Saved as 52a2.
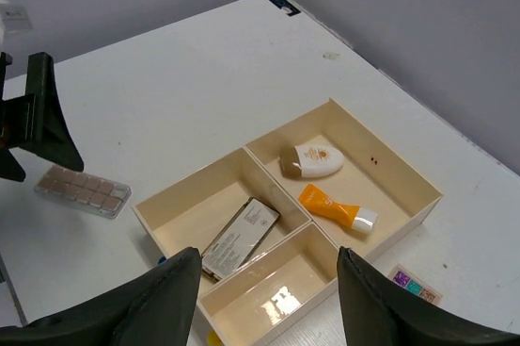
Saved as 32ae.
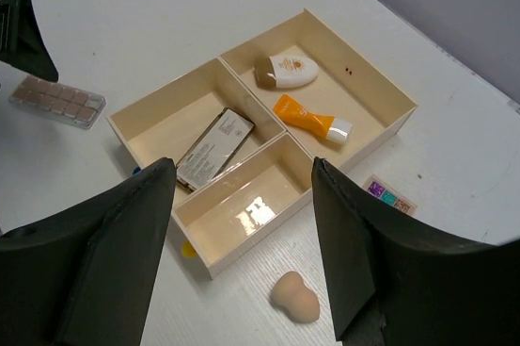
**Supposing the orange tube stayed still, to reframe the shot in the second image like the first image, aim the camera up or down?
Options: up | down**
up

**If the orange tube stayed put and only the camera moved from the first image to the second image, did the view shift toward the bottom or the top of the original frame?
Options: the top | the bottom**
the bottom

